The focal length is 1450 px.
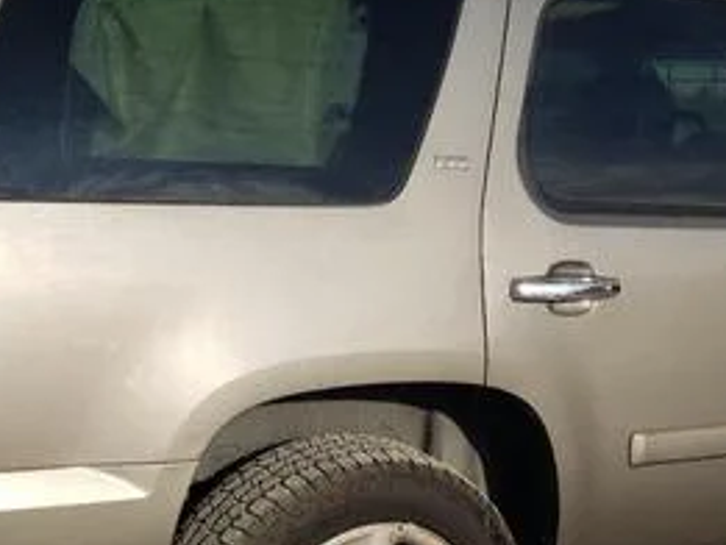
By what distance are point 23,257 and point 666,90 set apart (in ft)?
5.32

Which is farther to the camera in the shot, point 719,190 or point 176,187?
point 719,190

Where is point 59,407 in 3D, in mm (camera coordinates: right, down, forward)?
(-549, 246, 2676)

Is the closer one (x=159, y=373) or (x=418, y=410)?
(x=159, y=373)

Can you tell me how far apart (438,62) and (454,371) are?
67 cm

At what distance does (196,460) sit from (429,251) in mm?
641

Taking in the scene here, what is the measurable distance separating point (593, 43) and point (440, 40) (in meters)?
0.43

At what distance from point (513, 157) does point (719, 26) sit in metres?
0.78

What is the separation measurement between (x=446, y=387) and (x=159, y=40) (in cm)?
94

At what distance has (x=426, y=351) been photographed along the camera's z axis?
2.98 meters

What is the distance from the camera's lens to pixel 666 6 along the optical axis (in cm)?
351

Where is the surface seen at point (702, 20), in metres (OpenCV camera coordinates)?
(0.84, -0.62, 3.55)

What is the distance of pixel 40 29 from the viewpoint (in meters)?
2.81

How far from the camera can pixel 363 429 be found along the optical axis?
3160mm

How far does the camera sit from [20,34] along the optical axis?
279cm

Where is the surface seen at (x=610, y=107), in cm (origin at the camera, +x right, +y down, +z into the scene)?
(57, -38, 335)

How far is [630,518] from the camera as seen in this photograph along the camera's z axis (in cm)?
333

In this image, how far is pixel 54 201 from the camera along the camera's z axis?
2705 mm

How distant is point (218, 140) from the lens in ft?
9.54

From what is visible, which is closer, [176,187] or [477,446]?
[176,187]

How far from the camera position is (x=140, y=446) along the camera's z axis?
8.97 ft
